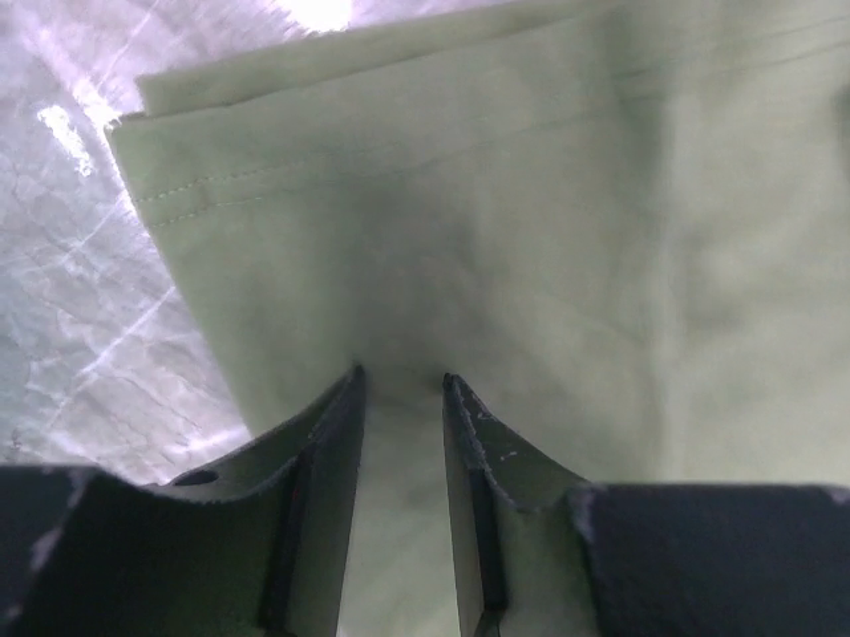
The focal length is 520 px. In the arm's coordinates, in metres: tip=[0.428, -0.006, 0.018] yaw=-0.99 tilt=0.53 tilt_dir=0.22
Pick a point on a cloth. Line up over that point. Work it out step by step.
Cloth: pixel (574, 205)
Where the gripper would land: (398, 370)
Gap right in the picture ≈ 0.051 m
Gap up in the picture ≈ 0.048 m
Picture right, in the arm's axes = (cos(yaw), sin(yaw)) = (cos(-0.99), sin(-0.99)) = (0.549, -0.836)
Picture up, in the arm's axes = (-sin(yaw), cos(yaw)) = (0.836, 0.549)
Move = gap right * picture right + gap up * picture up = 0.051 * (0.549, -0.836) + 0.048 * (0.836, 0.549) = (0.068, -0.016) m
Target = tip + move = (0.428, -0.006) + (0.068, -0.016) = (0.496, -0.022) m
Distance to move = sqrt(0.068^2 + (-0.016)^2) = 0.070 m
Lined up before the move (within 0.02 m)? 0.070 >= 0.02, so no
